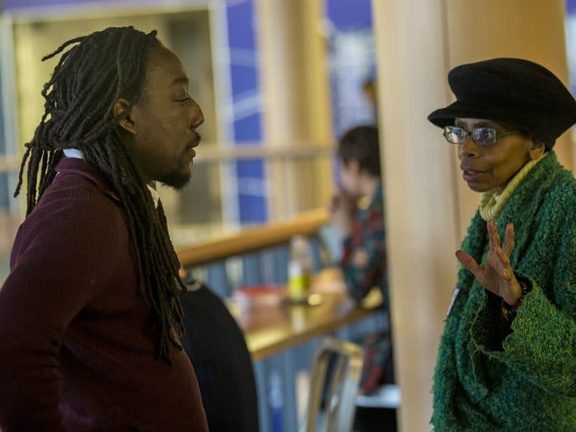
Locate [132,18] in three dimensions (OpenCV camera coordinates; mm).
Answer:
(-1717, -2183, 11614)

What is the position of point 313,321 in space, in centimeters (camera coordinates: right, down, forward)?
(10, 41, 407)

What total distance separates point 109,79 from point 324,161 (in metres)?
7.84

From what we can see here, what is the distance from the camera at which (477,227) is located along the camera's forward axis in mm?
2195

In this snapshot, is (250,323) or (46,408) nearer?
(46,408)

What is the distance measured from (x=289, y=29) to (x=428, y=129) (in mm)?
6444

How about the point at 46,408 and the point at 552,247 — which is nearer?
the point at 46,408

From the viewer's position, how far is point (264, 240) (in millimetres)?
4975

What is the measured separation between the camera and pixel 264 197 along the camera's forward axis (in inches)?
415

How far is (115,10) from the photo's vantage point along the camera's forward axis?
11578 mm

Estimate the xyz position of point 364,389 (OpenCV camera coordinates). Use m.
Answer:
(0.30, 0.68, 4.14)

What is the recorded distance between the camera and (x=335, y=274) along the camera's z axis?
203 inches

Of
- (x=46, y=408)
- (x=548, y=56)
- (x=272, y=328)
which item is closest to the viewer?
(x=46, y=408)

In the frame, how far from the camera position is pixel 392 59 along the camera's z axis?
2.99 meters

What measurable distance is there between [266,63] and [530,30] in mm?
6792

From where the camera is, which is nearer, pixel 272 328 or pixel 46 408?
pixel 46 408

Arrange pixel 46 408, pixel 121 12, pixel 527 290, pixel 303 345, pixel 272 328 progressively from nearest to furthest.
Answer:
pixel 46 408 < pixel 527 290 < pixel 272 328 < pixel 303 345 < pixel 121 12

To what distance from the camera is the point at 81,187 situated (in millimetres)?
1685

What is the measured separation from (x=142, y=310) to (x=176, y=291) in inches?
5.3

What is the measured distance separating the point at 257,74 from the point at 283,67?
5.96 feet

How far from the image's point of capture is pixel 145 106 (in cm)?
178

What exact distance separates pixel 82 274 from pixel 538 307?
797mm

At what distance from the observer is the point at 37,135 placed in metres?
1.85
